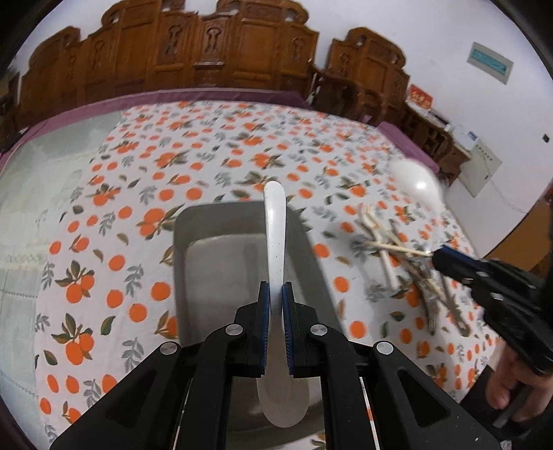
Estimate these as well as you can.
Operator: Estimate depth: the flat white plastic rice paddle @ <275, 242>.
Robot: Around 5.1 inches
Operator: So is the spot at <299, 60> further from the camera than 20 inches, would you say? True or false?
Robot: True
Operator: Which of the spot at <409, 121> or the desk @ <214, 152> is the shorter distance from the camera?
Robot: The desk @ <214, 152>
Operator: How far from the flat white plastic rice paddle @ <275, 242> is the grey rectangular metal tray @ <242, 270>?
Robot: Around 3.9 inches
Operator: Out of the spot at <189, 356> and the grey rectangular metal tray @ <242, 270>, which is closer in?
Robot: The spot at <189, 356>
